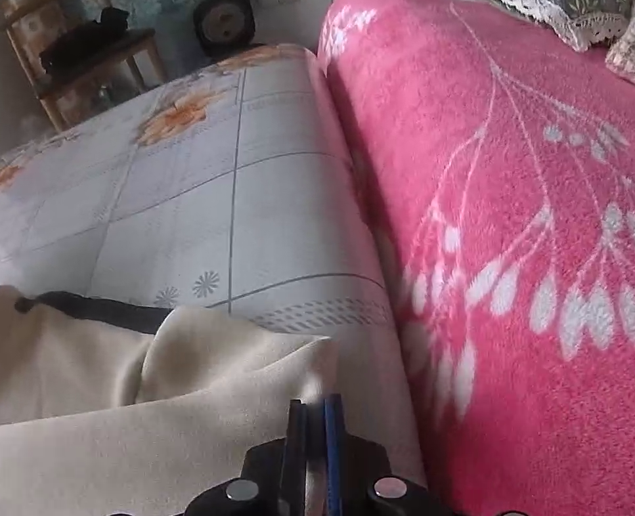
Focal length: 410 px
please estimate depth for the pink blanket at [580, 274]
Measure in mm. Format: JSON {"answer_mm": 122}
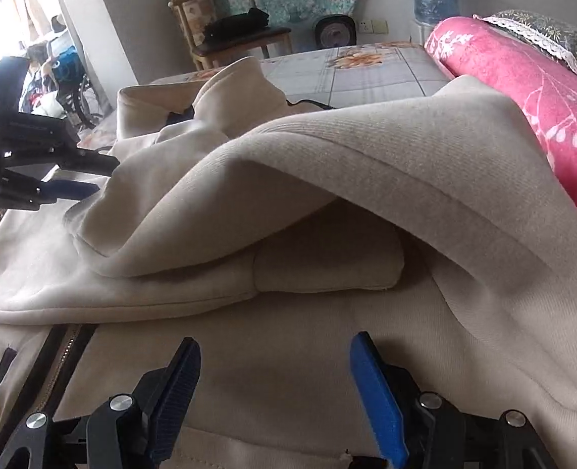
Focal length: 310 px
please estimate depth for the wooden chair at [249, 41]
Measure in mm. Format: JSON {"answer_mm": 1115}
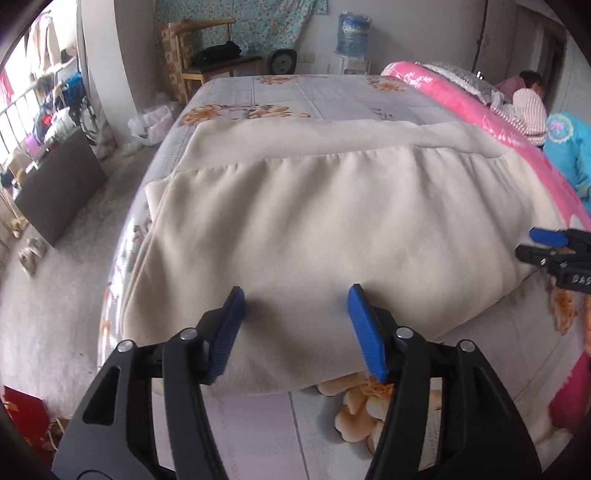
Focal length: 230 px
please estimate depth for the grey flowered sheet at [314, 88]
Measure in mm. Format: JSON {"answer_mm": 407}
